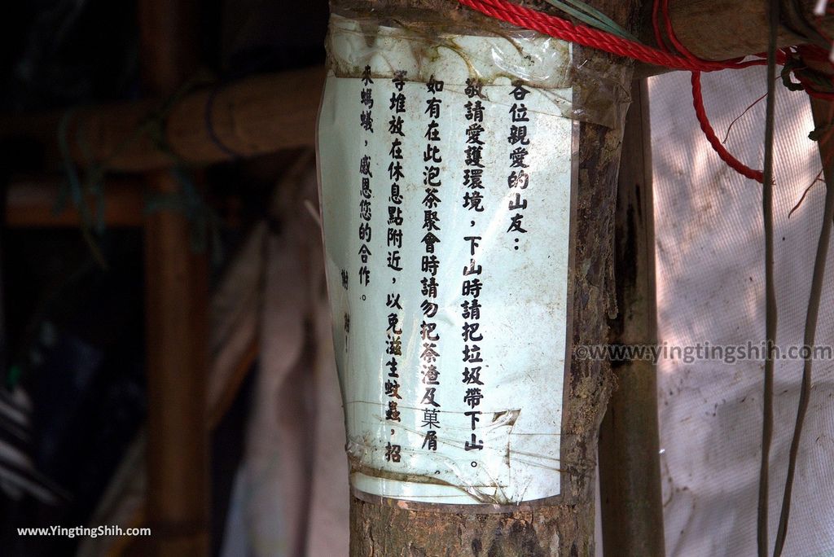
(1) Say the depth of point (547,391).
Solution: 0.72 m
(2) Guess how far the laminated paper sign at (448,259) is from the lens.
Solution: 0.71 m
(3) Please determine whether point (451,20) is closer to the camera than point (716,236).
Solution: yes
(4) Work out how far point (660,33) is from the camera's viewpoint.
Solution: 0.74 m
(5) Q: distance between point (547,391) and the laminated paper sign at (448,259)?
Solution: 0.10 m
(6) What's the as-the-crow-flies distance from point (451,20) to point (660,33)?
Solution: 0.14 m
